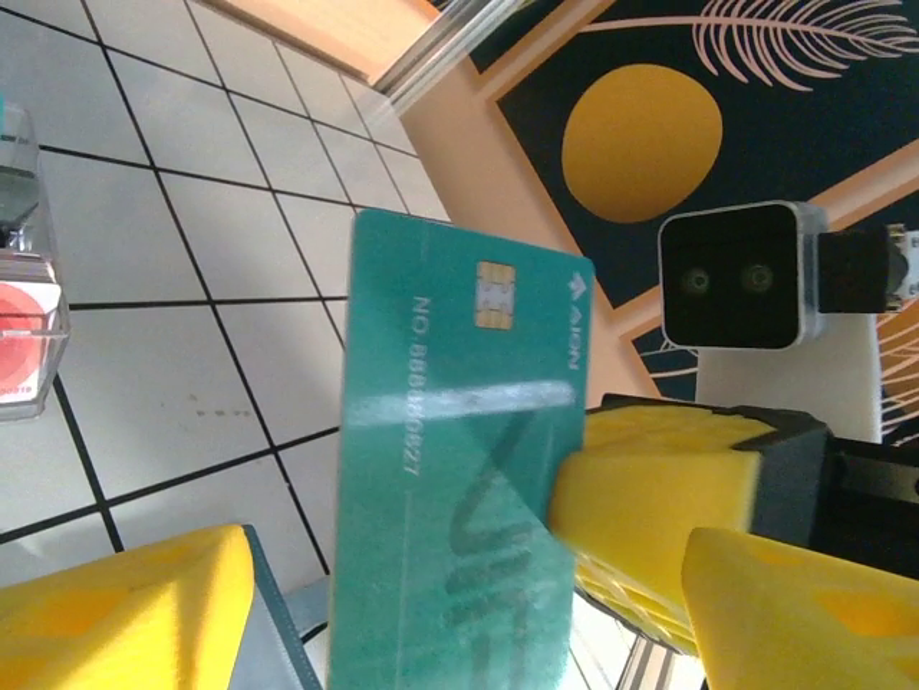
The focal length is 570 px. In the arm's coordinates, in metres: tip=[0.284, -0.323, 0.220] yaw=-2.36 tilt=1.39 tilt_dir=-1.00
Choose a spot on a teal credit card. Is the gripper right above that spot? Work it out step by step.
Teal credit card: at (470, 324)
Going straight down, the gripper lands at: (457, 558)
Offset right in the image ≈ -0.021 m (measured parallel to the ground, though from here the point appears right of the landing spot)
Offset up in the image ≈ 0.027 m
Image right, in the arm's axes = (cos(yaw), sin(yaw)) = (cos(-2.36), sin(-2.36)) = (-0.710, -0.704)
Image up, in the arm's axes = (-sin(yaw), cos(yaw)) = (0.704, -0.710)
Move = offset right × image right + offset up × image up = -0.021 × (-0.710, -0.704) + 0.027 × (0.704, -0.710) = (0.034, -0.004) m
Goal = tip + move = (0.284, -0.323) + (0.034, -0.004) = (0.318, -0.327) m
Distance to move = √(0.034² + (-0.004)²) = 0.034 m
Lined up (within 0.02 m)? 0.034 ≥ 0.02, so no
